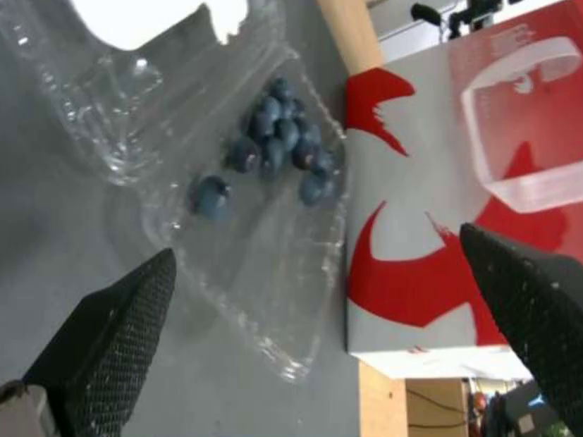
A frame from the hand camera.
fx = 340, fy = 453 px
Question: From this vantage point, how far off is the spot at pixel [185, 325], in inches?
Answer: about 7.3 in

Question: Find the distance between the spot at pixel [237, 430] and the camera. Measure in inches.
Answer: about 8.3 in

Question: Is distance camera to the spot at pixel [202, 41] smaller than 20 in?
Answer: yep

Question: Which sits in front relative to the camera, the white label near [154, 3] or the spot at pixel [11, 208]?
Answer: the spot at pixel [11, 208]

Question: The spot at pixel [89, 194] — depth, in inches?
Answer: about 5.8 in

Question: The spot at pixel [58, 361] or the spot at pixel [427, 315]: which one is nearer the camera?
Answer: the spot at pixel [58, 361]

